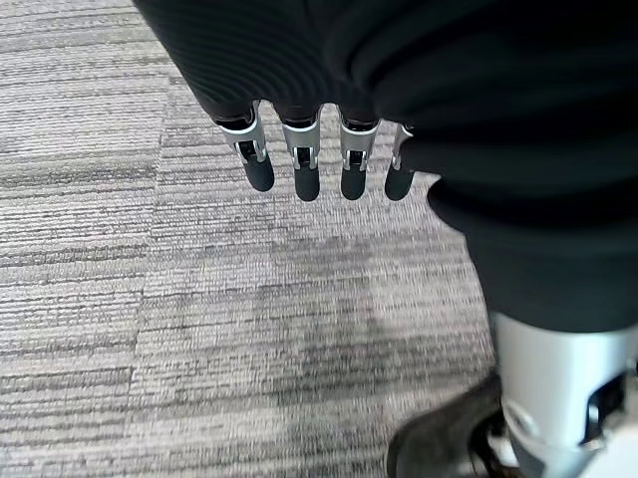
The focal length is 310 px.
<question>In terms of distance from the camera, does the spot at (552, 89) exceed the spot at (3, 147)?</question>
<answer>No.</answer>
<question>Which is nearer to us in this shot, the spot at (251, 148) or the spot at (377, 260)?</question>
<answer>The spot at (251, 148).</answer>
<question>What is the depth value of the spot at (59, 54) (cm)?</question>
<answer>Around 40.8 cm.</answer>
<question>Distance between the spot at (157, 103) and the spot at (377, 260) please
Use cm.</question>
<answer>Around 32.4 cm.</answer>
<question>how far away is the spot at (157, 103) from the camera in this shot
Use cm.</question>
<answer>Around 37.6 cm.</answer>
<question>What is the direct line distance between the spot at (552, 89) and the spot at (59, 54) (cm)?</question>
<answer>Around 58.0 cm.</answer>
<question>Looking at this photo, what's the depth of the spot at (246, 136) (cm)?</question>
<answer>Around 12.5 cm.</answer>
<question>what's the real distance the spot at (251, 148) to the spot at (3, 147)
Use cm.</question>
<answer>Around 39.9 cm.</answer>
